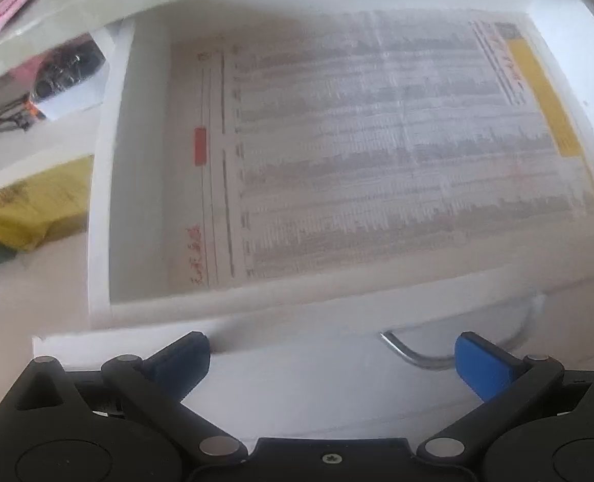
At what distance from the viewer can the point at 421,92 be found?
0.967ft

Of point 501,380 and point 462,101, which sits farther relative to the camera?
point 462,101

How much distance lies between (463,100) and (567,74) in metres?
0.13

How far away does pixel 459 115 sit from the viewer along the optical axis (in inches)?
11.24

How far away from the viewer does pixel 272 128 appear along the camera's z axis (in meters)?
0.30

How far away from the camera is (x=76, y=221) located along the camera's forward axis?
53.8 cm

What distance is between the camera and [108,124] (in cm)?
22.0

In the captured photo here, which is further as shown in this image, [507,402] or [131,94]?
[131,94]

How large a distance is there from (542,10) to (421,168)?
0.820 feet

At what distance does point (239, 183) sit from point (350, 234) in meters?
0.09

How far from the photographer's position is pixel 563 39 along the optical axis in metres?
0.27

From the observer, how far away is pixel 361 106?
295 millimetres

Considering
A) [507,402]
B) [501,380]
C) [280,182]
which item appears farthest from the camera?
[280,182]

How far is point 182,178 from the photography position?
0.951 feet

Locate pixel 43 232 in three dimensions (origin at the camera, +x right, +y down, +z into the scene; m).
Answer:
(-0.433, -0.016, 0.545)

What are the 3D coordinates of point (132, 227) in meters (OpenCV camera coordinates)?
(-0.103, -0.008, 0.223)

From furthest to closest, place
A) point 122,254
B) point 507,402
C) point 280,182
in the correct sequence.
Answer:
1. point 280,182
2. point 122,254
3. point 507,402

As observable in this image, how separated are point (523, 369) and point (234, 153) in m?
0.26

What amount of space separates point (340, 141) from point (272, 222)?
83mm

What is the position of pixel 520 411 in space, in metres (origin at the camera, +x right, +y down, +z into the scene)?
(0.046, 0.036, 0.064)

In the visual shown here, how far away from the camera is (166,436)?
2.52 inches

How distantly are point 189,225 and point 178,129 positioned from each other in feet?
0.30
